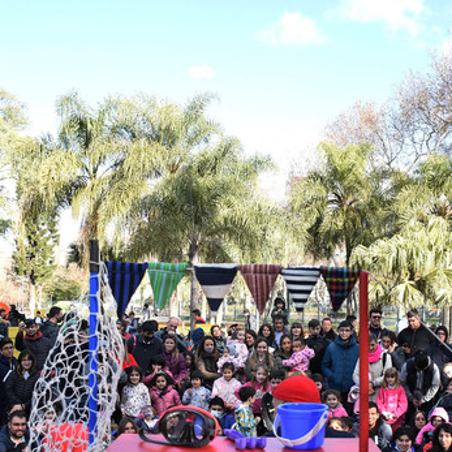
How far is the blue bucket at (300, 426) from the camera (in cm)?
339.1
